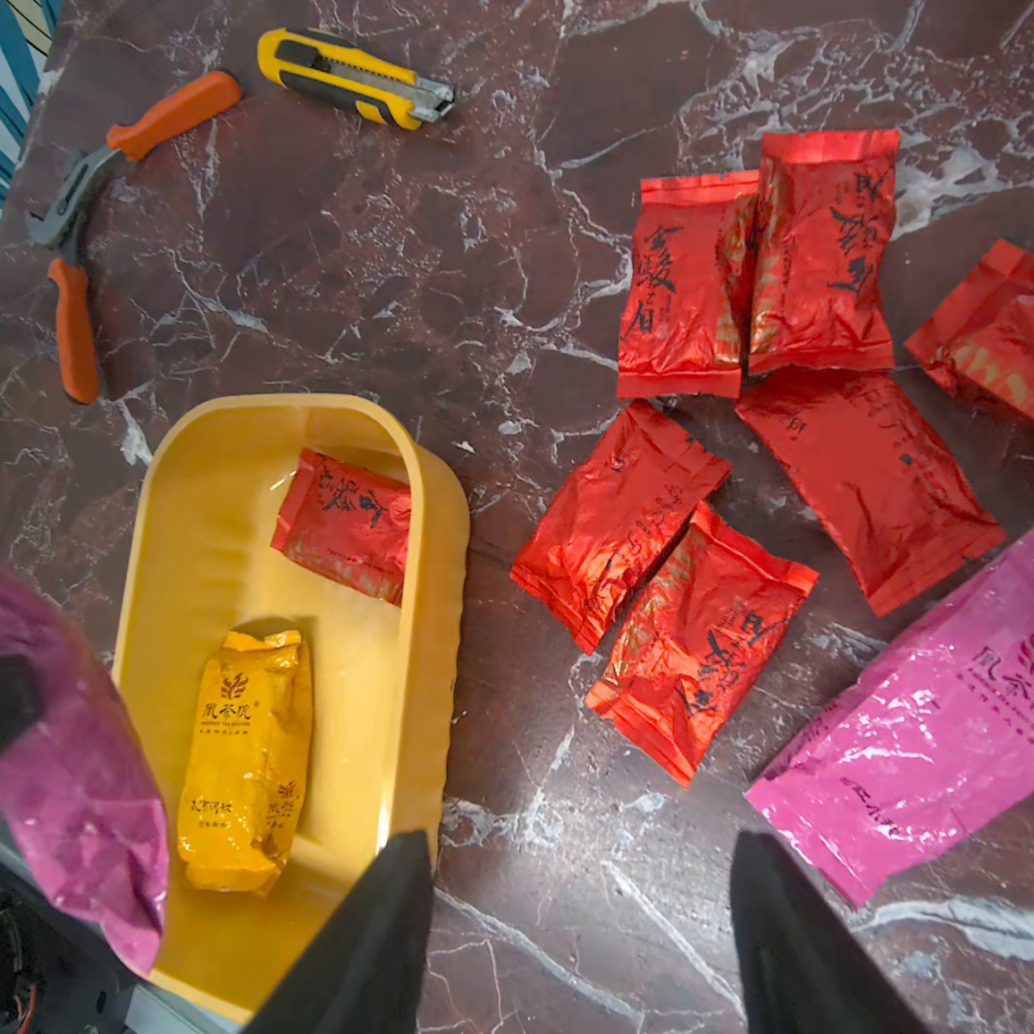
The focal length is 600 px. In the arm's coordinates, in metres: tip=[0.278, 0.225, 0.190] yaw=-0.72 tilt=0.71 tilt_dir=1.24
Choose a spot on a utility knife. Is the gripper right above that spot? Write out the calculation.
Utility knife: at (352, 74)
Going straight down, the gripper lands at: (701, 731)
Gap right in the picture ≈ -0.193 m
Gap up in the picture ≈ 0.340 m
Picture right, in the arm's axes = (cos(yaw), sin(yaw)) = (cos(-0.72), sin(-0.72)) = (0.752, -0.659)
Picture up, in the arm's axes = (-sin(yaw), cos(yaw)) = (0.659, 0.752)
Move = gap right × picture right + gap up × picture up = -0.193 × (0.752, -0.659) + 0.340 × (0.659, 0.752) = (0.079, 0.383) m
New position = tip + move = (0.278, 0.225) + (0.079, 0.383) = (0.357, 0.608) m
Distance to move = √(0.079² + 0.383²) = 0.391 m
Lined up (within 0.02 m)? 0.391 ≥ 0.02, so no
